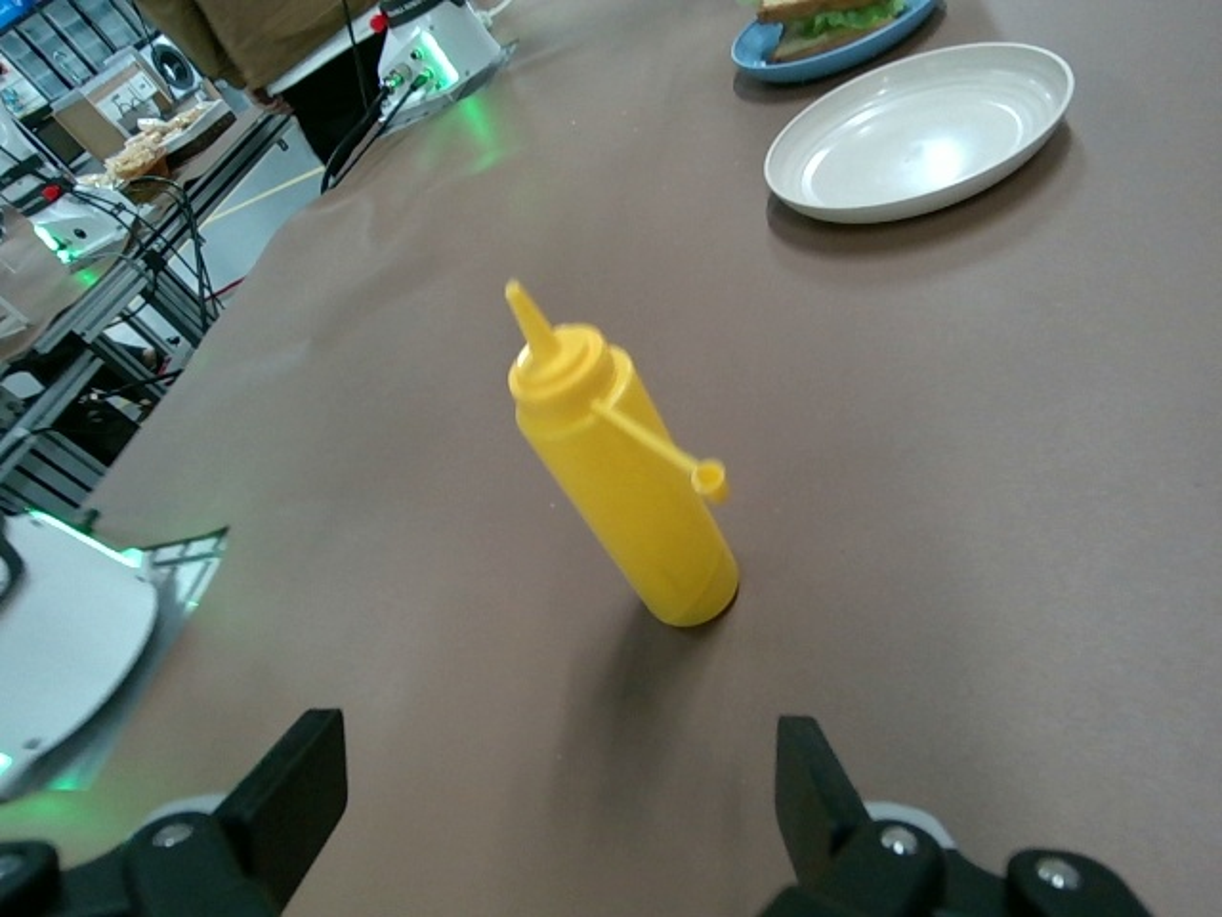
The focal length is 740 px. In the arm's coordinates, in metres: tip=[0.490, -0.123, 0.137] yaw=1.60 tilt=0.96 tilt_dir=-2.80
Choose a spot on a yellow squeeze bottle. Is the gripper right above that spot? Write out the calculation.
Yellow squeeze bottle: pixel (587, 415)
Where the gripper would land: (752, 895)
Error right in the image ≈ -0.003 m
Error up in the image ≈ 0.118 m
Image right, in the arm's axes = (cos(yaw), sin(yaw)) = (cos(1.60), sin(1.60)) = (-0.029, 1.000)
Image up, in the arm's axes = (-sin(yaw), cos(yaw)) = (-1.000, -0.029)
Move = error right × image right + error up × image up = -0.003 × (-0.029, 1.000) + 0.118 × (-1.000, -0.029) = (-0.118, -0.006) m
Goal = tip + move = (0.490, -0.123) + (-0.118, -0.006) = (0.372, -0.129) m
Length of the move = √((-0.118)² + (-0.006)²) = 0.118 m
Lined up (within 0.02 m)? 0.118 ≥ 0.02, so no
